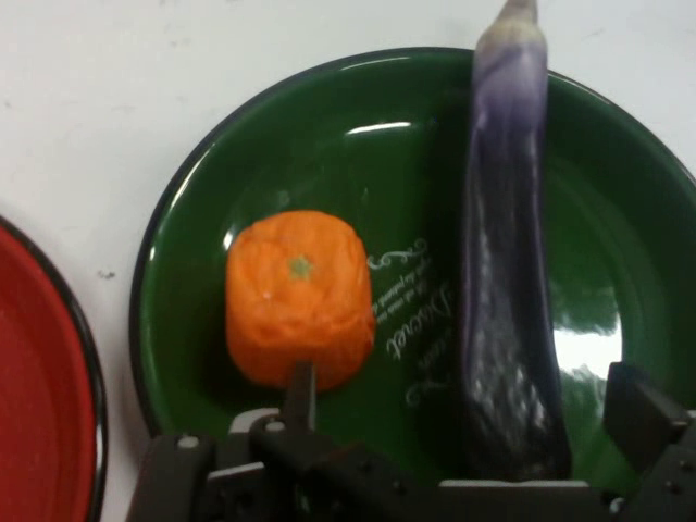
How far is it from point (567, 461) over to point (169, 397) (millimetres)? No need to be exact.
133 millimetres.
Which one's nearer, point (401, 397) or point (567, 461)?
Point (567, 461).
From the camera's point of view, which is nearer: point (520, 369) or point (223, 36)?
Point (520, 369).
distance camera point (169, 397)
Give it in millimetres. No need to be exact.
226 millimetres.
depth from camera for point (448, 63)
Give it in millimetres. No need to be exact.
281 millimetres.
How far from point (520, 369) is point (132, 212) (millimetres)? No need to be exact.
176 millimetres.
distance camera point (132, 212)
Give it in millimetres. No need to be exact.
288 millimetres.
Say how far point (448, 63) is from point (401, 397). Give it in millimetres. No need to be exact.
141 millimetres.
